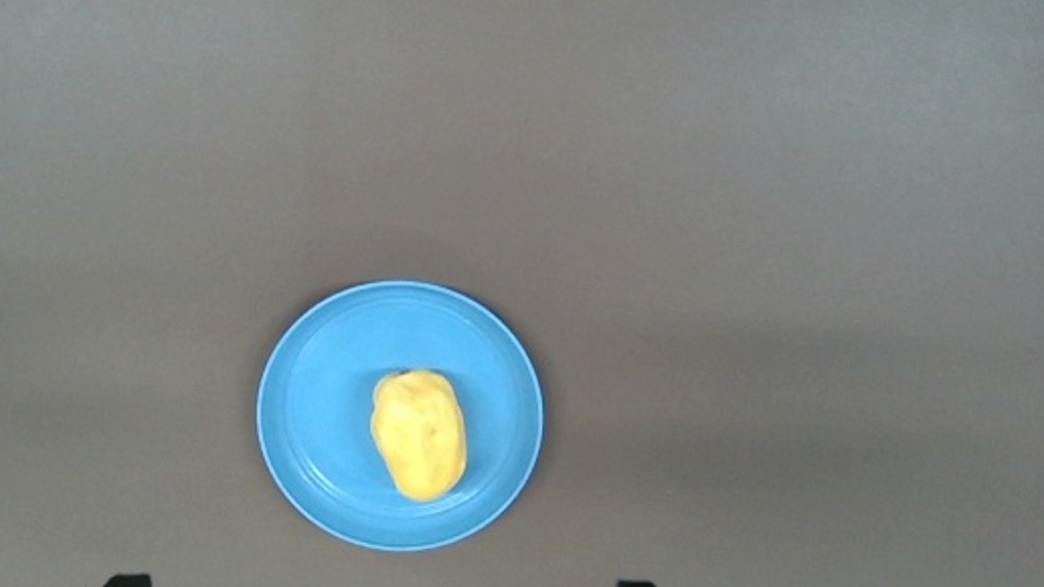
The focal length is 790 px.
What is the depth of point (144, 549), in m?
0.591
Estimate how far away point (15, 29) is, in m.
0.510
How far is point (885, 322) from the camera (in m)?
0.545
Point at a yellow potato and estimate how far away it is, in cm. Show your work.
Pixel: (417, 422)
Endpoints: (404, 373), (435, 497)
Size in the image = √((435 − 404)² + (497 − 373)²) = 128 px
True size ≈ 8.6 cm
Distance from the camera = focal length × true size ÷ size in the image = 790 × 8.6 ÷ 128 = 53.1 cm
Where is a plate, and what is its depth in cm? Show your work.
Pixel: (371, 330)
Endpoints: (257, 415), (543, 415)
Size in the image = 543 − 257 = 286 px
True size ≈ 20.0 cm
Distance from the camera = focal length × true size ÷ size in the image = 790 × 20.0 ÷ 286 = 55.2 cm
